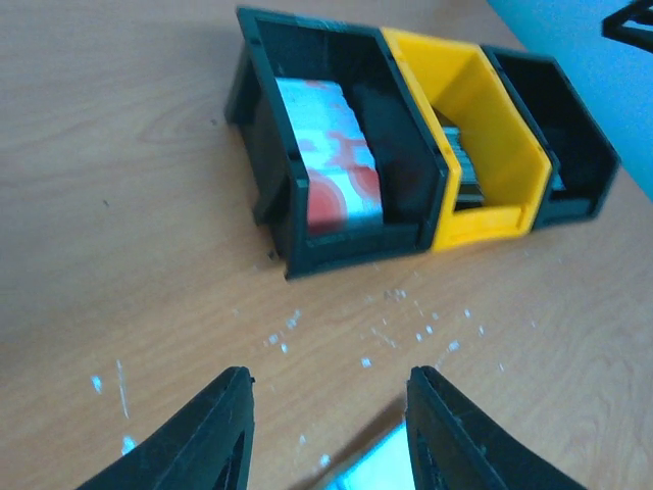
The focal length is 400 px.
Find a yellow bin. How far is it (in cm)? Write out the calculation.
Position in the image: (450, 76)
Edges: (453, 41), (498, 237)
Span in pixels = sqrt((498 - 453)^2 + (237 - 41)^2) = 201 px
Physical span: about 18.9 cm
Distance from the camera = focal length * physical span / span in pixels = 400 * 18.9 / 201 = 37.6 cm
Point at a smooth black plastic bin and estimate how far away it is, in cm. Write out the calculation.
Position in the image: (291, 46)
Edges: (248, 152), (414, 105)
Span in pixels = sqrt((414 - 248)^2 + (152 - 105)^2) = 173 px
Physical span: about 12.8 cm
Distance from the camera = focal length * physical span / span in pixels = 400 * 12.8 / 173 = 29.6 cm
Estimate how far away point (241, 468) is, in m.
0.089
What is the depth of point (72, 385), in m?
0.205
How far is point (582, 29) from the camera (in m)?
0.586
